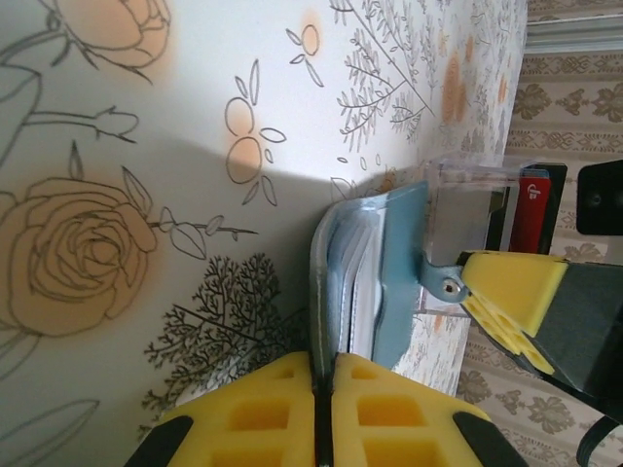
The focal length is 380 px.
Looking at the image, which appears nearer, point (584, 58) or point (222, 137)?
point (222, 137)

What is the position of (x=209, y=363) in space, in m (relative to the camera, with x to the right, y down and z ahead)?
(-0.026, 0.032, 0.094)

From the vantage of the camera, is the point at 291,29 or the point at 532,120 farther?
the point at 532,120

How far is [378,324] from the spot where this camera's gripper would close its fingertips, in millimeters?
89

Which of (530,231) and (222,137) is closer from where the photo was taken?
(222,137)

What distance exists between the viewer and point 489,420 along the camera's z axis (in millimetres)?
60

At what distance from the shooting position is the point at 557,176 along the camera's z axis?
0.902 feet

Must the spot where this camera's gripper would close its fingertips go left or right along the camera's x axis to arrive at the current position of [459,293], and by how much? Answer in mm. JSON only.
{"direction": "right", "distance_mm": 70}

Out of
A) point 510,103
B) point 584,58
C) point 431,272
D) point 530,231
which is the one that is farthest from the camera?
point 584,58

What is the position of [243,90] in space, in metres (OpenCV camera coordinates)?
(-0.016, -0.033, 0.087)

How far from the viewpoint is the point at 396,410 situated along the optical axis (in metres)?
0.070

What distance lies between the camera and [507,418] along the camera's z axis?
688 millimetres

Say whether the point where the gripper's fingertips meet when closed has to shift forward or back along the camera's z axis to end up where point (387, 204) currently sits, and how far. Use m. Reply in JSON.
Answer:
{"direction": "forward", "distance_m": 0.070}

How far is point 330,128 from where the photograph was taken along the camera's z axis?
12.5 centimetres

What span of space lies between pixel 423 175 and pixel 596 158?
598 millimetres

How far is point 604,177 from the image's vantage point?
8.23 inches

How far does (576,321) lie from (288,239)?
13.4 cm

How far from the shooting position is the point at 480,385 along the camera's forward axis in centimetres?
71.1

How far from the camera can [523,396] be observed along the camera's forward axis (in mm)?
676

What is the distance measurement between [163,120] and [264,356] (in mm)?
75

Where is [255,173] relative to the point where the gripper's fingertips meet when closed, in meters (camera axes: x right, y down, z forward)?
(-0.017, -0.050, 0.003)

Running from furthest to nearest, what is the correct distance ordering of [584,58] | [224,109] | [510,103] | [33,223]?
[584,58]
[510,103]
[224,109]
[33,223]

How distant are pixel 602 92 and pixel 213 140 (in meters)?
0.805

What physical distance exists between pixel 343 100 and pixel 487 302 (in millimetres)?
114

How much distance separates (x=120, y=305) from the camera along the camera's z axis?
0.229 ft

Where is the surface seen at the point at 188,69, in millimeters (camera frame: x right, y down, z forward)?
(-25, -32, 73)

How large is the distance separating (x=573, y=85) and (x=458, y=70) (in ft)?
1.875
